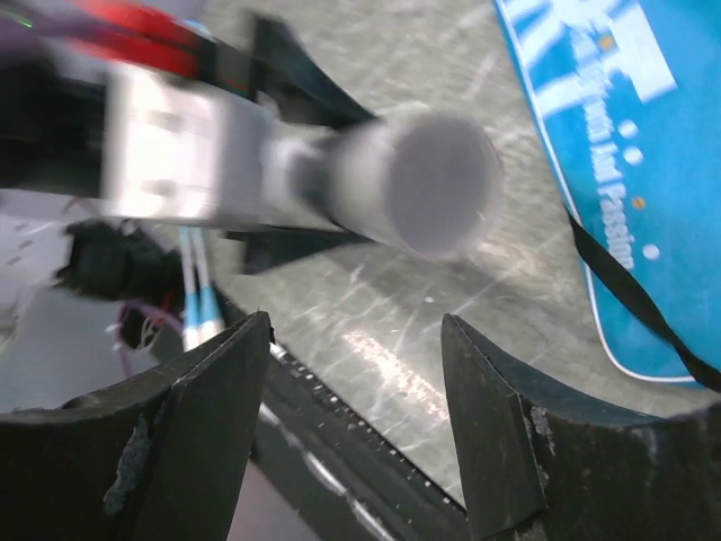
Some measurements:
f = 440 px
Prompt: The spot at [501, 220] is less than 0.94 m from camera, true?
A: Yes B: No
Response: A

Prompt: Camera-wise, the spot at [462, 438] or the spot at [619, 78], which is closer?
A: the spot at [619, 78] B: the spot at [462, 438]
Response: B

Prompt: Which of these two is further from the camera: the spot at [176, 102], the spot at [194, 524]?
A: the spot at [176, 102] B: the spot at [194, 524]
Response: A

